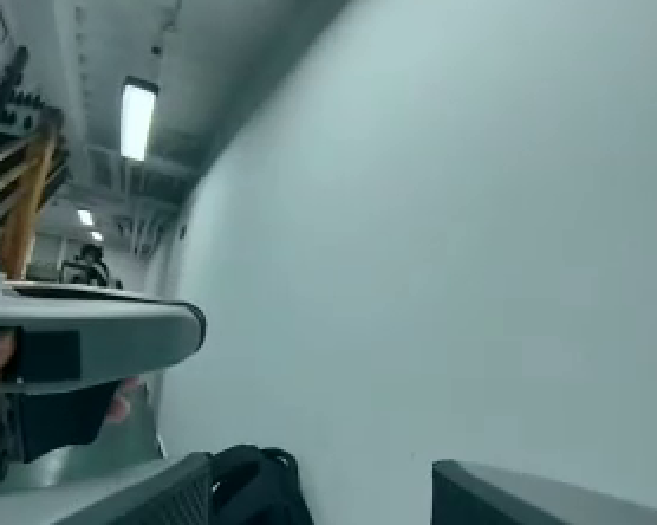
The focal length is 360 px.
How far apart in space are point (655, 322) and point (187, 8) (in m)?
2.095

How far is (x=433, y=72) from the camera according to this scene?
605 mm

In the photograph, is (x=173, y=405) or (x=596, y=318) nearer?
(x=596, y=318)

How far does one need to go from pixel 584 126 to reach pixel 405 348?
0.382 metres

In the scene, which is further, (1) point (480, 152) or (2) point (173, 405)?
(2) point (173, 405)

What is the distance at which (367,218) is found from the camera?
689 mm

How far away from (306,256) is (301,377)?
294 millimetres

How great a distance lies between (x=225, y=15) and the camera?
1570mm

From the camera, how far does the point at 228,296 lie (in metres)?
1.411

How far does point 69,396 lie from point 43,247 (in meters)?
5.515

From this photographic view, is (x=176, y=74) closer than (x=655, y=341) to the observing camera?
No

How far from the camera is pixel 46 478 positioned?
142.4 cm

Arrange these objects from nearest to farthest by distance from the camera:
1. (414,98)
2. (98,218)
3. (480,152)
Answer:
1. (480,152)
2. (414,98)
3. (98,218)

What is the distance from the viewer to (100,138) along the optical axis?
2.878 m

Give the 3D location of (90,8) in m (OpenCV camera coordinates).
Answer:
(-1.253, -1.375, 1.475)

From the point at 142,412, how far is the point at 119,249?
250.7 centimetres

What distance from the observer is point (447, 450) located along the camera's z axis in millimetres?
409

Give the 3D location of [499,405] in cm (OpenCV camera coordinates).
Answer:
(19.9, 16.3, 36.9)

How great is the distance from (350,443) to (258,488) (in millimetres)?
195

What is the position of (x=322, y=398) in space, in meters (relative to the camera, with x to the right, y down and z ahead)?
(-0.012, 0.272, 0.681)

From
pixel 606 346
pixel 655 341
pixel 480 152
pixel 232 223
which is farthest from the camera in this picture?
pixel 232 223

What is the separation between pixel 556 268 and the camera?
1.153 feet

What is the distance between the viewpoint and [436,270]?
0.507m
